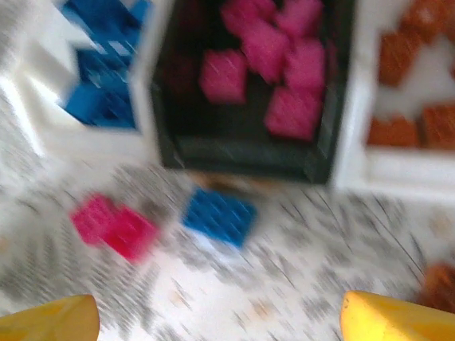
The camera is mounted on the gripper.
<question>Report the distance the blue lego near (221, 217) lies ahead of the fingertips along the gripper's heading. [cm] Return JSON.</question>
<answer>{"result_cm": 12.2}</answer>
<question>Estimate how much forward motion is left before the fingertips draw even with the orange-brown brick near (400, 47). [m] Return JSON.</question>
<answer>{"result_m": 0.171}</answer>
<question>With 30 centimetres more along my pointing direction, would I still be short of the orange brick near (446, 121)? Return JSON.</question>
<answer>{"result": false}</answer>
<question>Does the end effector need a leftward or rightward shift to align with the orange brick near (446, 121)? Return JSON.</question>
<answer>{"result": "right"}</answer>
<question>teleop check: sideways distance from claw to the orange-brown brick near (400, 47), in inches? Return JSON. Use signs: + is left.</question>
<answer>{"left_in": -5.2}</answer>
